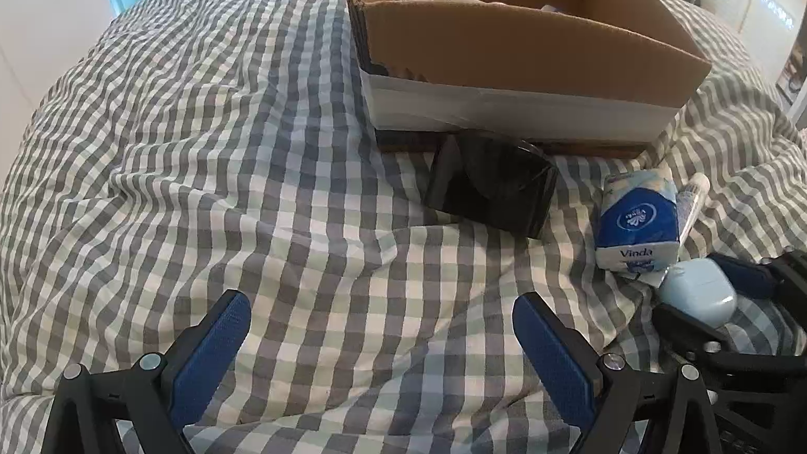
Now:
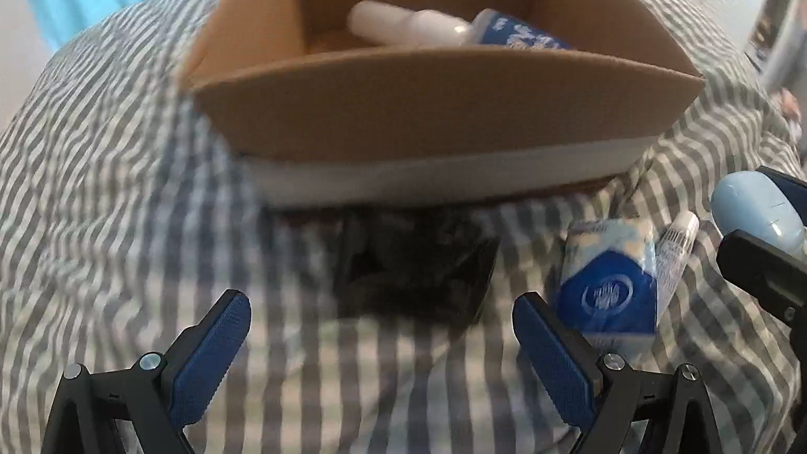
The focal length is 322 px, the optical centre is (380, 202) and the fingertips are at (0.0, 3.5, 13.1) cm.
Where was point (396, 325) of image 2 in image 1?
[473, 234]
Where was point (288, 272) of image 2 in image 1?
[383, 186]
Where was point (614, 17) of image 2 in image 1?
[646, 21]
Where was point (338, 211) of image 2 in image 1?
[434, 133]
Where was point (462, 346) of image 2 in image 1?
[527, 257]
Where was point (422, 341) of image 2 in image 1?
[493, 252]
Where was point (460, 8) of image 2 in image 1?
[524, 3]
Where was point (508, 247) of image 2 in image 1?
[561, 188]
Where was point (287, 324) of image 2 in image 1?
[379, 227]
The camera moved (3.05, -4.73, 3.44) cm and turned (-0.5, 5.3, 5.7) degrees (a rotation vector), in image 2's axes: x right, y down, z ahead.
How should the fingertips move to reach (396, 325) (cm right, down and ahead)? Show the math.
In image 1: (473, 234)
Lens distortion: small
Corrected for the turn = (473, 234) rotated by (0.5, -5.3, -5.7) degrees = (444, 223)
Shift in y = 223 − 325 = -102 px
Pixels from centre = 223 − 202 = 21 px
Depth = (focal length × move down − pixels from centre × move ahead) ÷ shift = (322 × (-4.73) − 21 × 3.44) ÷ (-102) = (-1523.06 − 72.24) ÷ (-102) = -1595.3 ÷ (-102) = 15.6 cm
Right of the camera ≈ 0.8 cm
Down from the camera ≈ 6.3 cm
From the fingertips = (right, down, depth) − fingertips = (0.8, 6.3, 15.6) − (0.0, 3.5, 13.1) = (0.8, 2.8, 2.5) cm
Between the fingers? no
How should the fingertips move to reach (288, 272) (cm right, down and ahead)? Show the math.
In image 1: (383, 186)
Lens distortion: small
Corrected for the turn = (383, 186) rotated by (0.5, -5.3, -5.7) degrees = (351, 184)
Shift in y = 184 − 272 = -88 px
Pixels from centre = 184 − 202 = -18 px
Depth = (focal length × move down − pixels from centre × move ahead) ÷ shift = (322 × (-4.73) − (-18) × 3.44) ÷ (-88) = (-1523.06 − (-61.92)) ÷ (-88) = -1461.14 ÷ (-88) = 16.6 cm
Right of the camera ≈ -5.0 cm
Down from the camera ≈ 3.8 cm
From the fingertips = (right, down, depth) − fingertips = (-5.0, 3.8, 16.6) − (0.0, 3.5, 13.1) = (-5.0, 0.3, 3.5) cm
Between the fingers? no
